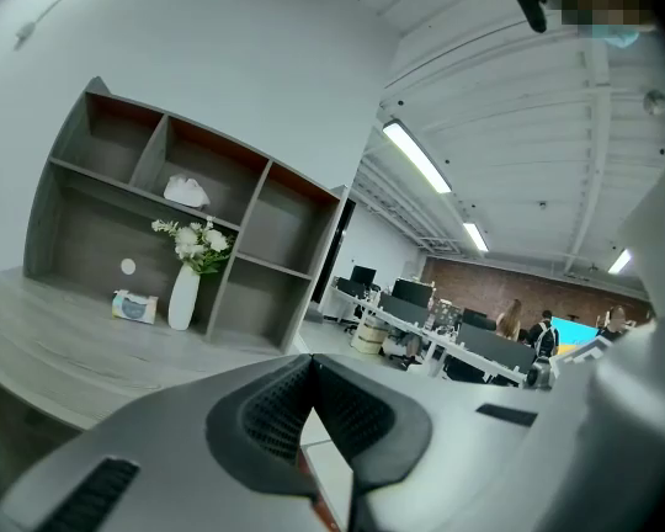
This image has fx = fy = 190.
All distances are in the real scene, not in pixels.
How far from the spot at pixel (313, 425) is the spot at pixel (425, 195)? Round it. Just about 347 cm.
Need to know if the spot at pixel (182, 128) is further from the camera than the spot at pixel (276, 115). No
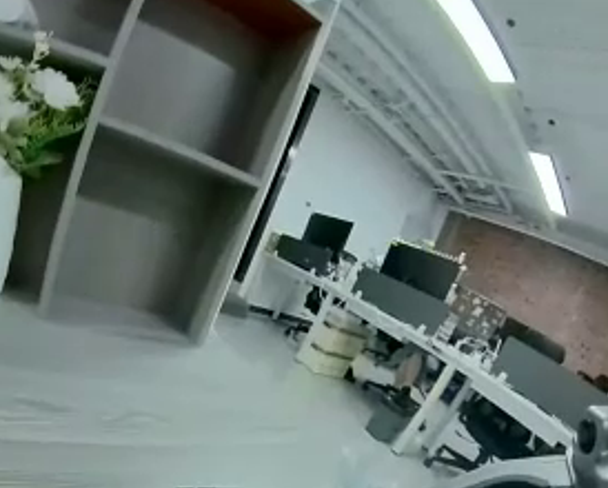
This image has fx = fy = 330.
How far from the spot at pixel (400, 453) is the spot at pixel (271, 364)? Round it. Just about 118 cm.
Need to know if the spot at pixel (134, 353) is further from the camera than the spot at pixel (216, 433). Yes
